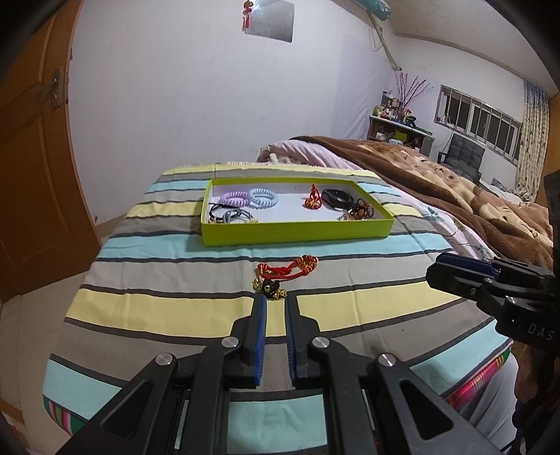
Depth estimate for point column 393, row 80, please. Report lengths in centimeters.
184.9 centimeters
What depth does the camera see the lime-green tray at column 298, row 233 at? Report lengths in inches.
10.8 inches
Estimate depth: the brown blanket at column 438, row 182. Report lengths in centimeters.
69.5 centimeters
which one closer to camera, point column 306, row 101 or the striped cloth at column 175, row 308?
The striped cloth at column 175, row 308
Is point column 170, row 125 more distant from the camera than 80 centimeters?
Yes
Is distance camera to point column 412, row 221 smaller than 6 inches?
No
